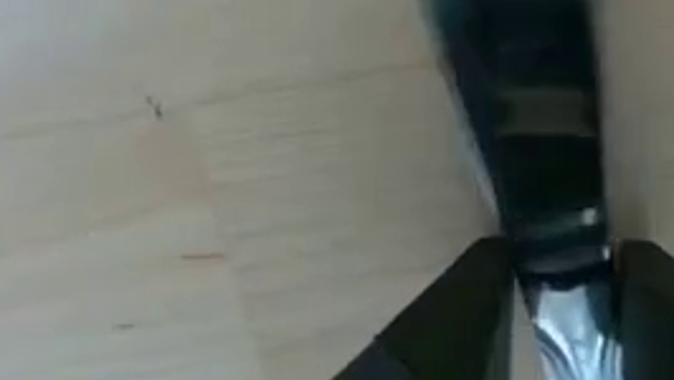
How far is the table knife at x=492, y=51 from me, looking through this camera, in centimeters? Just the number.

8.7

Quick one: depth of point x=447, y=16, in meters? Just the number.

0.087

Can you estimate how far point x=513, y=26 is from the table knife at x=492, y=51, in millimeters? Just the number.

4

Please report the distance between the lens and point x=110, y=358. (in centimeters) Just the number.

11.9

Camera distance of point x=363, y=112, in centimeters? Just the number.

9.6

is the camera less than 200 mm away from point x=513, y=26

yes

